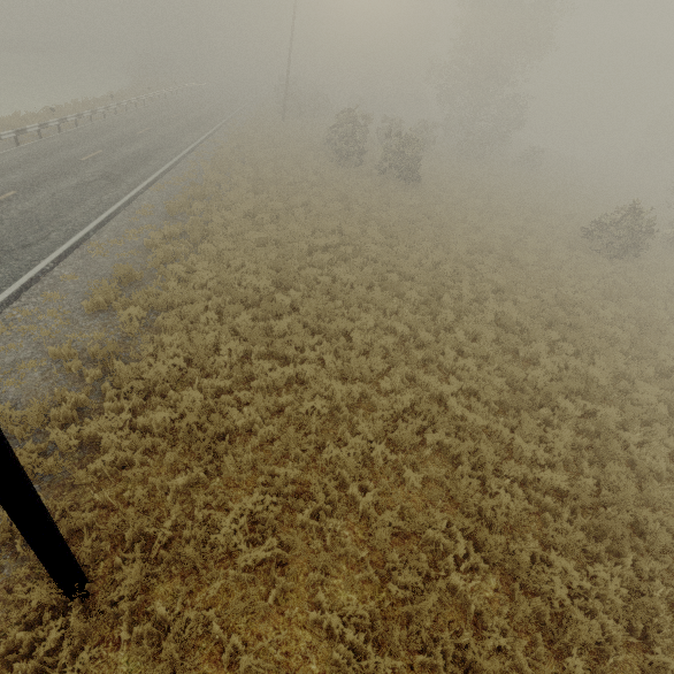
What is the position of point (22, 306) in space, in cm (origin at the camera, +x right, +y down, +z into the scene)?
(-813, -79, 922)

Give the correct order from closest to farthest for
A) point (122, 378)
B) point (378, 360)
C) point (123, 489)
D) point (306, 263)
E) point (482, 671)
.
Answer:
point (482, 671) < point (123, 489) < point (122, 378) < point (378, 360) < point (306, 263)

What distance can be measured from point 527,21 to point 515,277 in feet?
103

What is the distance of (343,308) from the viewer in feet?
36.2

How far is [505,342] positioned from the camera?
11.5m

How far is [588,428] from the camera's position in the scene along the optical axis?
30.6 feet

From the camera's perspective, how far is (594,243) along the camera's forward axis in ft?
65.9

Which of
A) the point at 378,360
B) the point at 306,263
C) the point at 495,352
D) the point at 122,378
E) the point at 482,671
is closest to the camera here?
the point at 482,671

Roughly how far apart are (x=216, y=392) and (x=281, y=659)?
493 centimetres

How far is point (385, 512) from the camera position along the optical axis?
6.38 m

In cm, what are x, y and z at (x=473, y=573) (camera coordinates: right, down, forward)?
(228, 397, 634)

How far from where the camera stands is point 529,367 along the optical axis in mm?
10759

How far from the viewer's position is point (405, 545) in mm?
6056

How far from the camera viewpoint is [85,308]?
9.32m

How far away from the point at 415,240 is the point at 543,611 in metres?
14.2

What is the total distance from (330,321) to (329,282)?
7.13 feet

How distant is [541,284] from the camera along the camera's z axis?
1501cm

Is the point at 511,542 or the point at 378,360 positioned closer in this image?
the point at 511,542

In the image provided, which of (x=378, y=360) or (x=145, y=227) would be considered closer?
(x=378, y=360)

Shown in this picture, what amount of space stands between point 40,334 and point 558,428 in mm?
12289

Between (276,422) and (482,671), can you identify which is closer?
(482,671)

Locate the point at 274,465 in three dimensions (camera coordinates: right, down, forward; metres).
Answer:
(-1.25, 2.52, 7.23)
